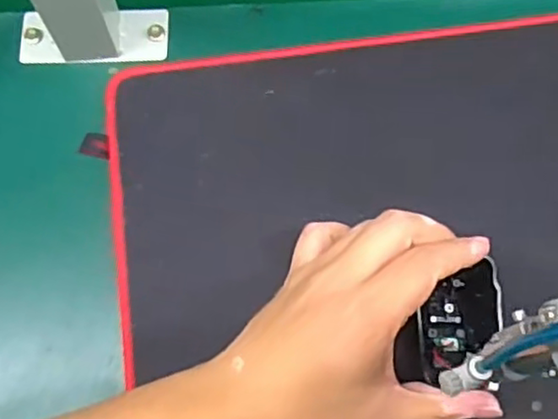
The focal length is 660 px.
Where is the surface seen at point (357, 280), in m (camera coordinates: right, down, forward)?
(0.039, 0.035, 0.332)

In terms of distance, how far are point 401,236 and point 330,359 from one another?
2.92 inches

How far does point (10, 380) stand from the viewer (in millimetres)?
381

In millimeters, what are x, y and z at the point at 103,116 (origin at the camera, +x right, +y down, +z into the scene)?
(-114, -60, 421)

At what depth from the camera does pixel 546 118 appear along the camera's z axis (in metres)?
0.452

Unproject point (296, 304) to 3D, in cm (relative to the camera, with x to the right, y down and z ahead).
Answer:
(0.9, 4.8, 34.5)

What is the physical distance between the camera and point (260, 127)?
432mm

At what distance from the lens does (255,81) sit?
17.06 inches

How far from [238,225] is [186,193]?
0.128ft

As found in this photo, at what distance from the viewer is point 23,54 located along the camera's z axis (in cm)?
43.0

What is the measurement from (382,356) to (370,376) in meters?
0.011

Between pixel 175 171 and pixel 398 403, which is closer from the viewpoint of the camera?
pixel 398 403

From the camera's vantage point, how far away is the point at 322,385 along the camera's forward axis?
32.3cm

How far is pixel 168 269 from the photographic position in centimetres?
40.8

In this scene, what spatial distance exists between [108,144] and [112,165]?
1.5 centimetres

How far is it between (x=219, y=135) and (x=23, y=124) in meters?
0.128

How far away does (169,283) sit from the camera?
407 mm

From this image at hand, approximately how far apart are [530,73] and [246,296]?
0.240 meters

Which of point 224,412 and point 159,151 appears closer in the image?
point 224,412

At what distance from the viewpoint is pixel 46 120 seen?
1.383 feet
